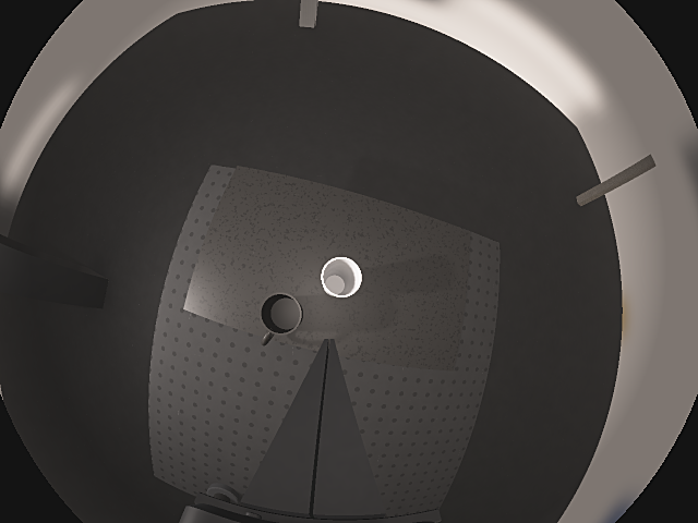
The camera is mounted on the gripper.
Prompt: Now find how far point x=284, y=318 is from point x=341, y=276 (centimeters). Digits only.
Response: 15.2

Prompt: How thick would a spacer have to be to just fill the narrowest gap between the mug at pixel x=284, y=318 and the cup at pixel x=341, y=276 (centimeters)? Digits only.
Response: 5.1

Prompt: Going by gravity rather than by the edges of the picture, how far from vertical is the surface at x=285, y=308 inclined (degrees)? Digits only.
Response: 90

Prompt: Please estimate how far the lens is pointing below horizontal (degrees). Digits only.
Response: 74

